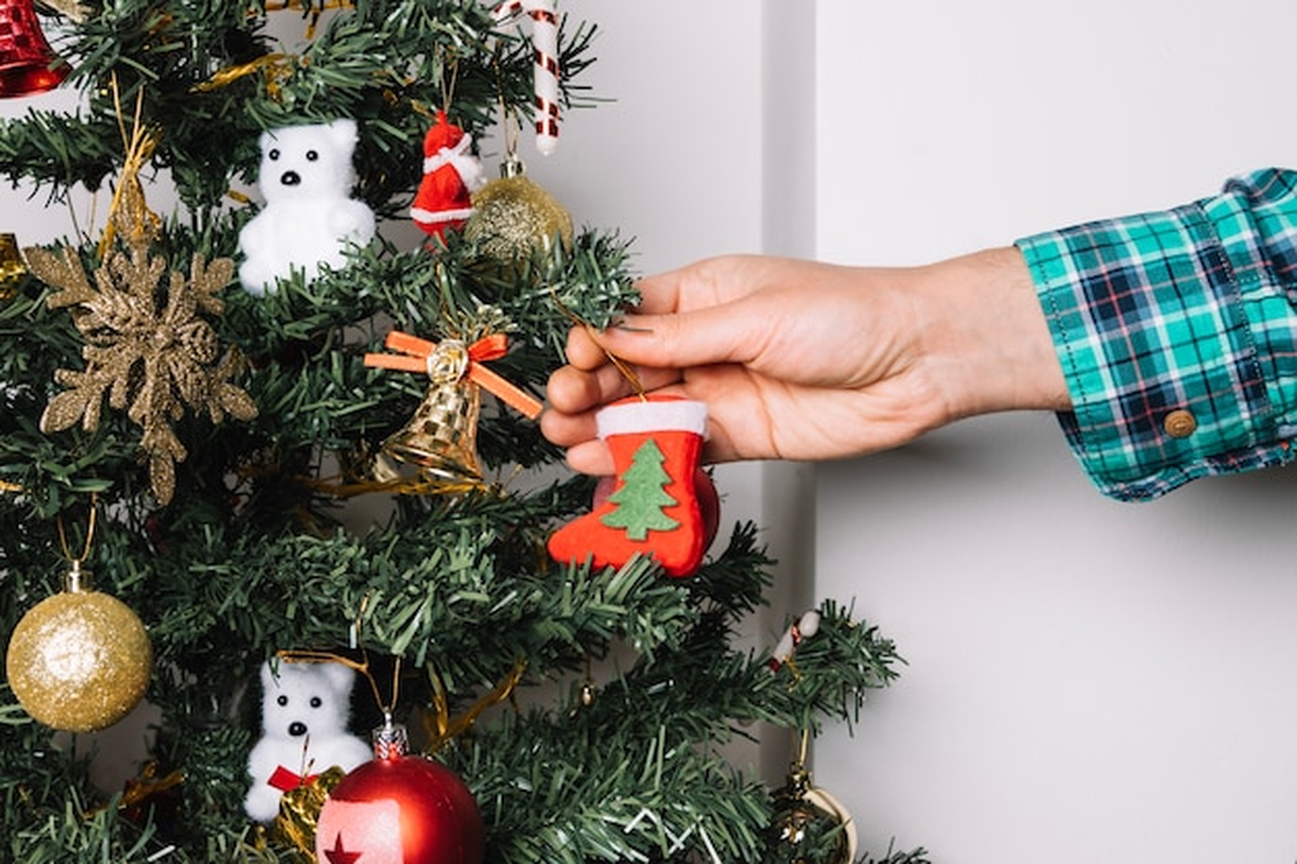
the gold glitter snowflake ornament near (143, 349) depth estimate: 76.6 centimetres
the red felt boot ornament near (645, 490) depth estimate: 81.6 centimetres
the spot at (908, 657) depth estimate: 104.1 centimetres
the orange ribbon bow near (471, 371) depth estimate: 80.8 centimetres
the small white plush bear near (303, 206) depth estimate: 83.3 centimetres
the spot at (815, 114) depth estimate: 105.4 centimetres
